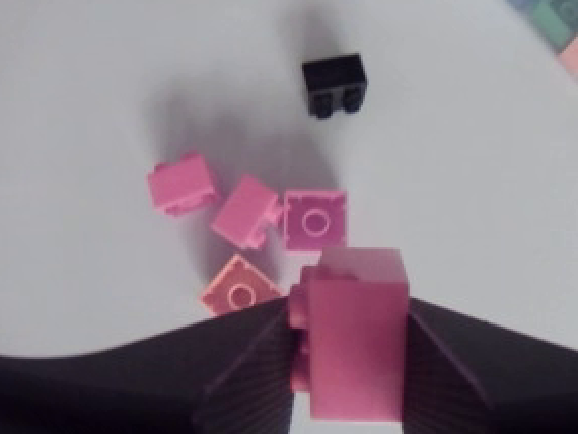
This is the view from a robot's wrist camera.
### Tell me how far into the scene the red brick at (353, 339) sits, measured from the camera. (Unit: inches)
3.5

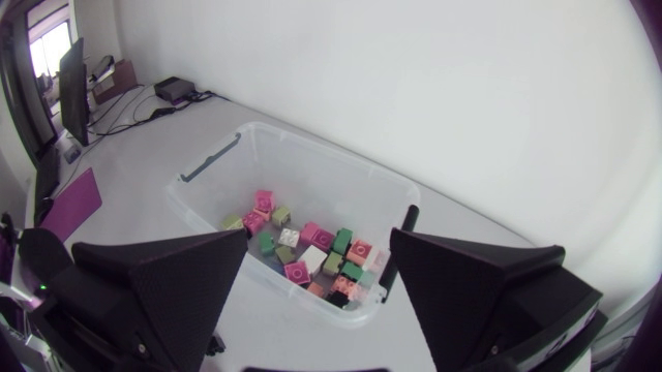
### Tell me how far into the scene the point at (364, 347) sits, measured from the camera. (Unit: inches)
10.9

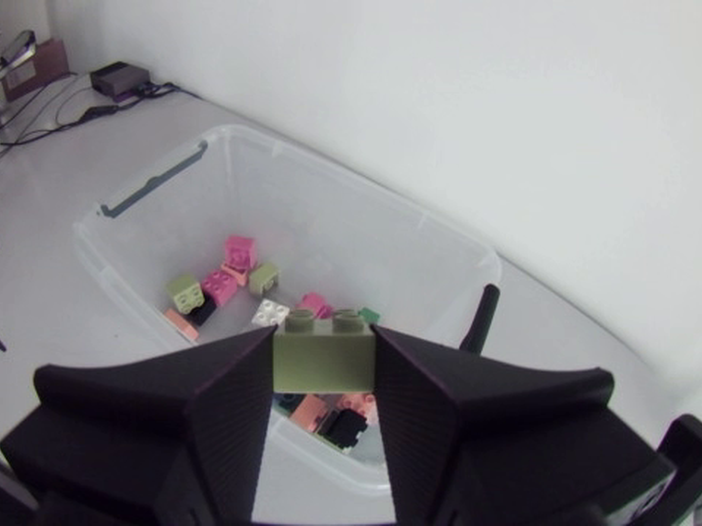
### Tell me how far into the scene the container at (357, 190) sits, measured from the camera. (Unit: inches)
10.3

